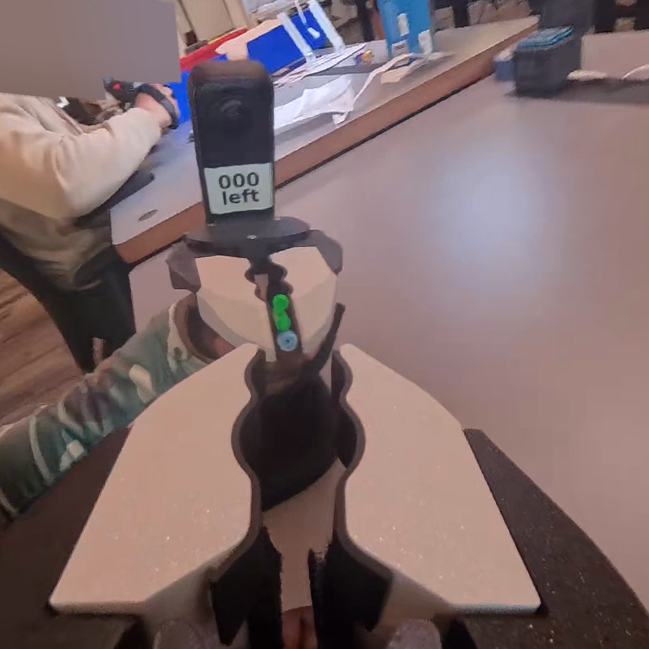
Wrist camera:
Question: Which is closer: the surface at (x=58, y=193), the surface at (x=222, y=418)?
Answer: surface at (x=222, y=418)

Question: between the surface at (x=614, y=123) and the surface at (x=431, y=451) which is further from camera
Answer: surface at (x=614, y=123)

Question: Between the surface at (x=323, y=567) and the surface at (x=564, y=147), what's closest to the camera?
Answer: surface at (x=323, y=567)

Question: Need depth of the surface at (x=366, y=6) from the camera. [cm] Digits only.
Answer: 410.4

